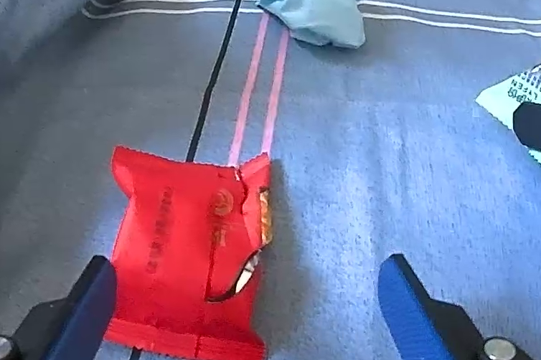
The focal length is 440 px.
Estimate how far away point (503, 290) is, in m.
0.150
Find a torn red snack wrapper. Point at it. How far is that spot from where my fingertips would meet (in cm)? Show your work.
Where the fingertips would meet: pixel (243, 263), depth ≈ 13.1 cm
Torn red snack wrapper: pixel (184, 253), depth ≈ 15.1 cm
Ahead = object depth − fingertip depth = 15.1 − 13.1 = 2.0 cm
Right of the fingertips ≈ -2.1 cm
Down from the fingertips ≈ 0.2 cm
Distance = √(ahead² + right² + down²) = √(2.0² + (-2.1)² + 0.2²) = 2.9 cm
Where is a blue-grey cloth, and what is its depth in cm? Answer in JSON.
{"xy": [406, 155], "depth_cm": 19.7}
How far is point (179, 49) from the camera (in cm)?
25.6
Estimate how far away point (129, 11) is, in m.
0.286
